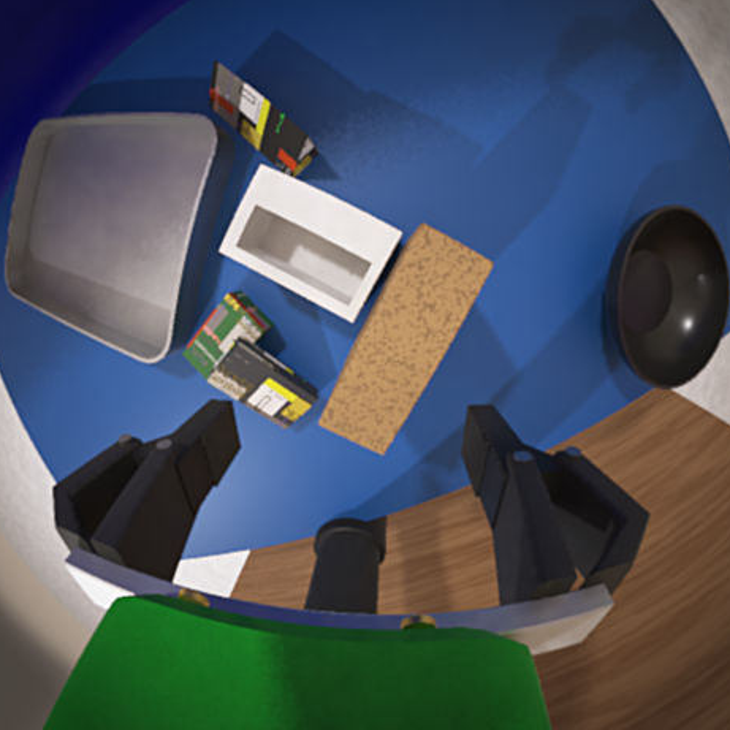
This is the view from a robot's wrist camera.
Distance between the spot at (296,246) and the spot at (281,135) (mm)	101
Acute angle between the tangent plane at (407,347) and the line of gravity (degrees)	90
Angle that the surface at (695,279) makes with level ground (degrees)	48
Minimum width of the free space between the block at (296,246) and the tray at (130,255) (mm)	54
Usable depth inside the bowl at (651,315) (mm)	60
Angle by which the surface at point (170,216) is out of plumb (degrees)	90
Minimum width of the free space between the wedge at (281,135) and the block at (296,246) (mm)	5
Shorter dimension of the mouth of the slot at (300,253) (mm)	34
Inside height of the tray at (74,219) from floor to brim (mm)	36
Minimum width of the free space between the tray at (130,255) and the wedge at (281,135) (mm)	8
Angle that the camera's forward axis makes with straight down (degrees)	18
